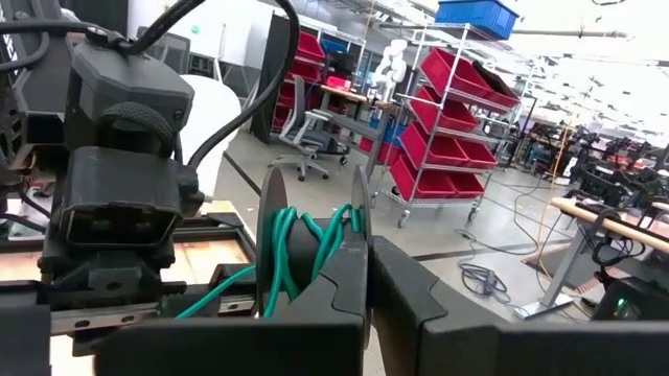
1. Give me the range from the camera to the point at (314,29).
480 cm
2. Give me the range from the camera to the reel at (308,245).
12 cm
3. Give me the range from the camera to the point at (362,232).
11 cm
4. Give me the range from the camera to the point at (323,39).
479 cm
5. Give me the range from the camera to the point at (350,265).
8 cm
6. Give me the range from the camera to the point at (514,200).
491 cm
